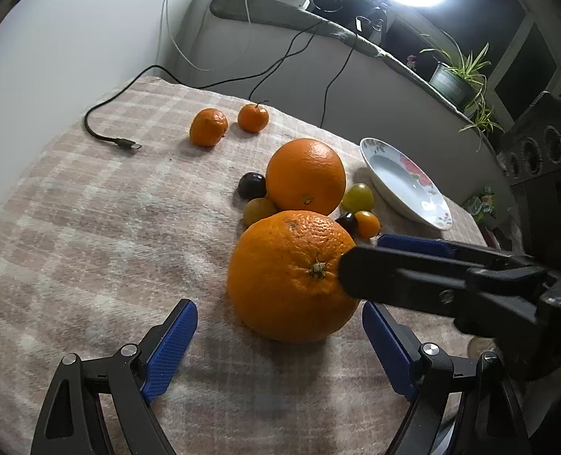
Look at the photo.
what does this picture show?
a robot gripper is over a table with a checked cloth, where oranges and other small round fruits are laid out near a plate.
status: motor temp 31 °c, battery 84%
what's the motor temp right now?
the motor temp is 31 °c.
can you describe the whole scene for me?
several oranges of different sizes sit on a checked tablecloth along with some small dark and green round fruits. a white plate with a floral pattern is off to the right, and a black cable lies across the back left of the table. black gripper parts reach in from the bottom and right, and there's a potted plant in the background.
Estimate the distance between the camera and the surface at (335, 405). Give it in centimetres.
Around 11.2 centimeters
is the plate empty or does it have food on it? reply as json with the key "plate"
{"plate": "empty"}
